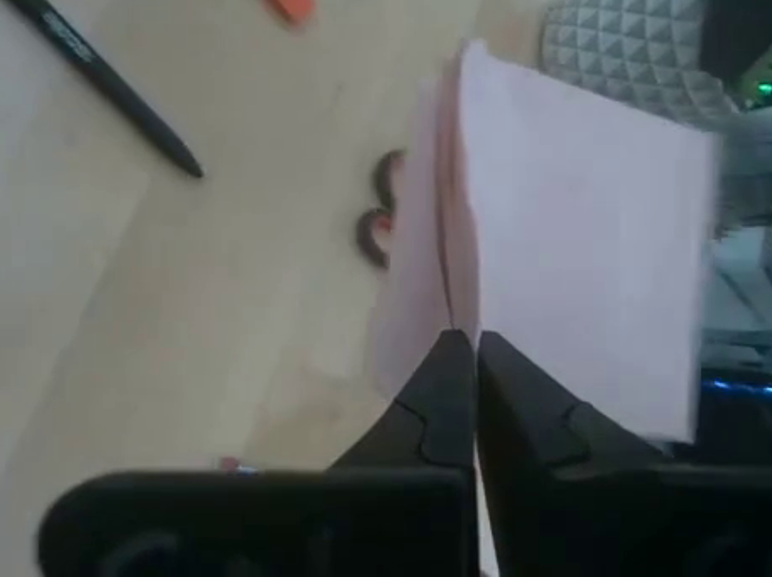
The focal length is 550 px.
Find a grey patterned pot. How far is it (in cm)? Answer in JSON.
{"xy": [624, 26], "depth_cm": 39.5}
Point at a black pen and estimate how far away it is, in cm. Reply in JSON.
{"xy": [68, 43], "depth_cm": 21.5}
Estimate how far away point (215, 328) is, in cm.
26.4
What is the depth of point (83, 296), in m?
0.226
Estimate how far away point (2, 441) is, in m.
0.206
